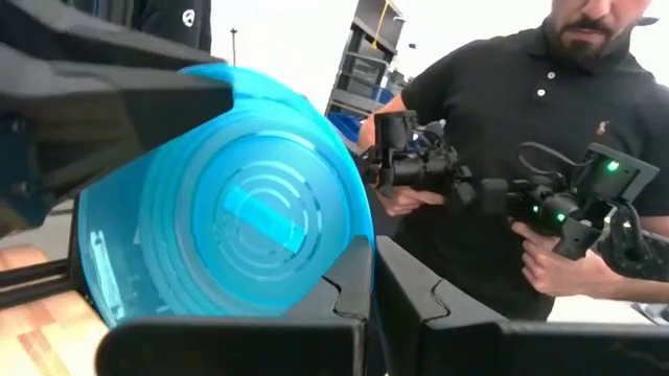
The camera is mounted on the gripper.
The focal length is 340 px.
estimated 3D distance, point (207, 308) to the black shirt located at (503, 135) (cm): 64.3
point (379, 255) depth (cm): 9.0
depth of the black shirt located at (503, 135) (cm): 64.6
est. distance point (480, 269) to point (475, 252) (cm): 4.1
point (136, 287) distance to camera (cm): 14.6
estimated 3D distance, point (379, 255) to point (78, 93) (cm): 10.4
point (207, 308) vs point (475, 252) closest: point (207, 308)
